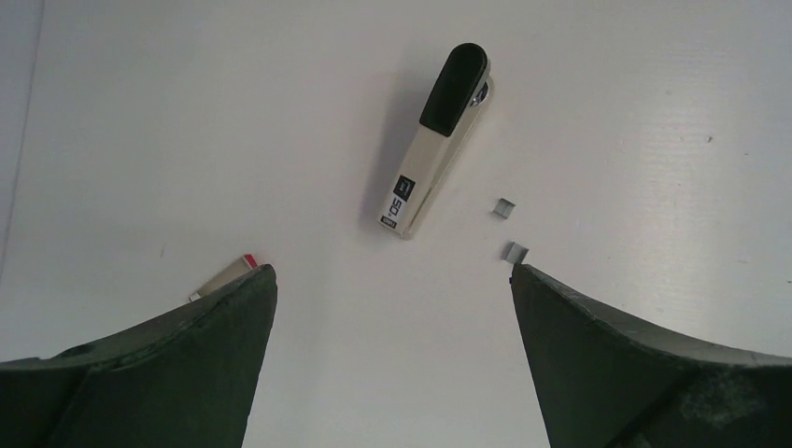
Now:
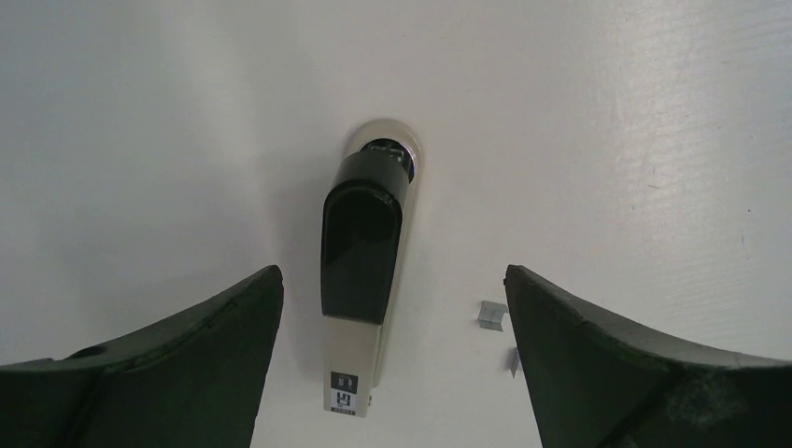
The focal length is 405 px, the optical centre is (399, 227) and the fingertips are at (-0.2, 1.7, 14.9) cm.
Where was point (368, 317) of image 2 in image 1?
[442, 131]
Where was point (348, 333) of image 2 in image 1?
[425, 143]
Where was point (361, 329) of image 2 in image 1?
[435, 138]
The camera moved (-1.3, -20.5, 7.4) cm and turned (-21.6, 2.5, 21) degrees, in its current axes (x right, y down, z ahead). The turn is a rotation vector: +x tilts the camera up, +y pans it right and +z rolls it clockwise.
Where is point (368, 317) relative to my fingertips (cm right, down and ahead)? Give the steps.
Same point in image 1: (442, 131)
Lens distortion: small
With the camera's turn undone = (442, 131) rotated by (21.6, -2.5, -21) degrees = (355, -60)
Shift in y = -60 − 317 = -377 px
Pixels from centre = -60 − 227 = -287 px
Depth = (focal length × move down − pixels from centre × move ahead) / shift = (405 × (-20.5) − (-287) × 7.4) / (-377) = (-8302.5 − (-2123.8)) / (-377) = -6178.7 / (-377) = 16.4 cm
Right of the camera = (x − centre x) × depth / focal length = (368 − 399) × 16.4 / 405 = -1.3 cm
Down from the camera = (y − centre y) × depth / focal length = (317 − 227) × 16.4 / 405 = 3.6 cm
Offset = (right, down, depth) − fingertips = (-1.3, 3.6, 16.4) − (-0.2, 1.7, 14.9) = (-1.1, 1.9, 1.5) cm
Would the fingertips close on that exact spot? no
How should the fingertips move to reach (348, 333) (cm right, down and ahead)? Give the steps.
Same point in image 1: (425, 143)
Lens distortion: small
With the camera's turn undone = (425, 143) rotated by (21.6, -2.5, -21) degrees = (342, -37)
Shift in y = -37 − 333 = -370 px
Pixels from centre = -37 − 227 = -264 px
Depth = (focal length × move down − pixels from centre × move ahead) / shift = (405 × (-20.5) − (-264) × 7.4) / (-370) = (-8302.5 − (-1953.6)) / (-370) = -6348.9 / (-370) = 17.2 cm
Right of the camera = (x − centre x) × depth / focal length = (348 − 399) × 17.2 / 405 = -2.2 cm
Down from the camera = (y − centre y) × depth / focal length = (333 − 227) × 17.2 / 405 = 4.5 cm
Offset = (right, down, depth) − fingertips = (-2.2, 4.5, 17.2) − (-0.2, 1.7, 14.9) = (-2.0, 2.8, 2.3) cm
Would the fingertips close on that exact spot? no
